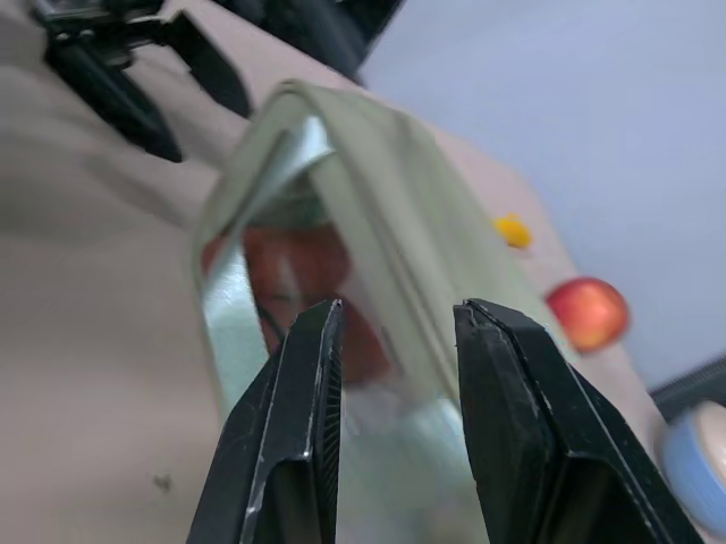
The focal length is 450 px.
1. What's the camera's distance to the spot at <383, 180> (millimetres)? A rough figure will do. Spell it out.
One hundred seventy-four millimetres
2. Is the spot at <474, 449> less than 40 millimetres out from the lens?
No
3. I need to know which of the spot at <134, 113> and the spot at <351, 184> is farther from the camera.
The spot at <134, 113>
4. How far back from the lens is the spot at <591, 309> (millimetres)? A rough figure will do. Spell it out.
Four hundred ninety millimetres
5. Depth to the spot at <398, 311>, please. [millimetres] A rough figure will do. Spell it out.
One hundred forty-nine millimetres
6. How far does the camera sit from the spot at <361, 235> (millimetres)? A rough figure will do. Spell it out.
One hundred sixty-four millimetres
